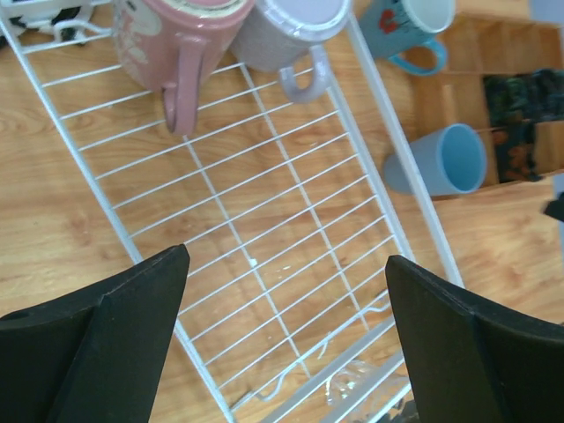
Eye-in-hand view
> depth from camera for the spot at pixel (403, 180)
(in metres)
0.422
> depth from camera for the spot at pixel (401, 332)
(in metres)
0.127
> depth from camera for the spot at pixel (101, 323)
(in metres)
0.082
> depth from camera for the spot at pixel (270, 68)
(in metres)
0.330
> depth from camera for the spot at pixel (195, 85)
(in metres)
0.239
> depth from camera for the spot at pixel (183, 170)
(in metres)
0.352
